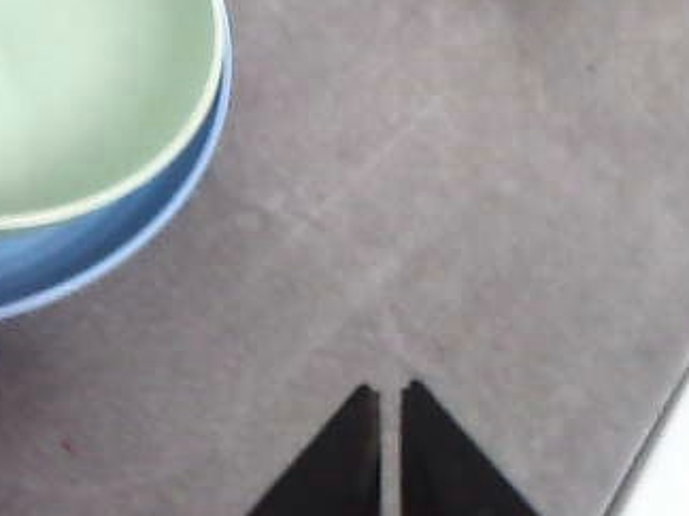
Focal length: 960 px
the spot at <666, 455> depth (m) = 0.363
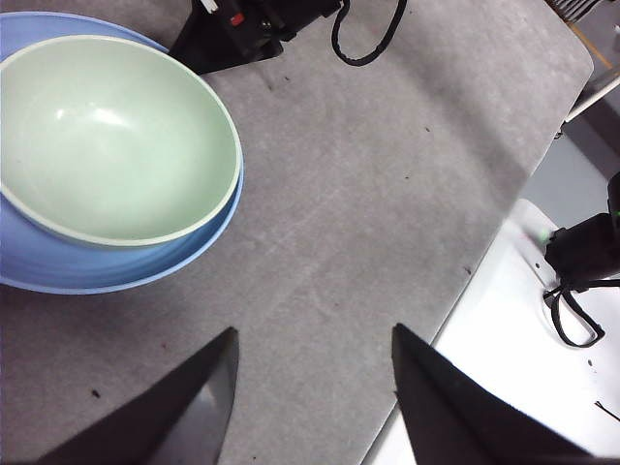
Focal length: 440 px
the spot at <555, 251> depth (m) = 0.471
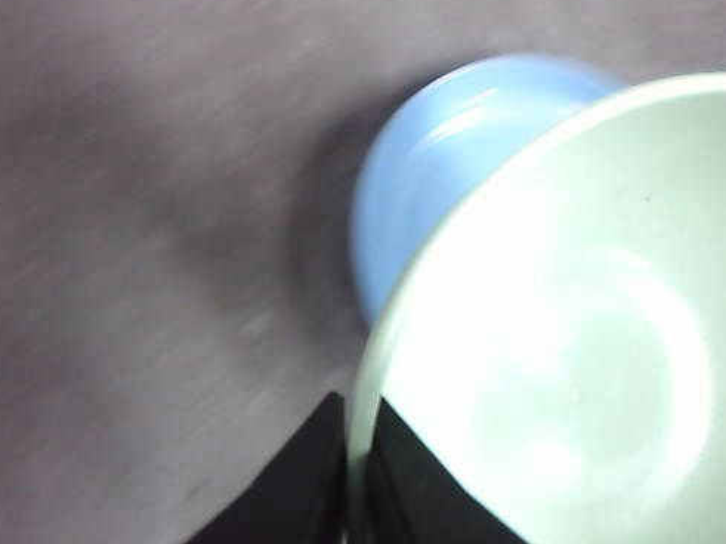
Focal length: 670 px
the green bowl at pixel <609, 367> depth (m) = 0.169
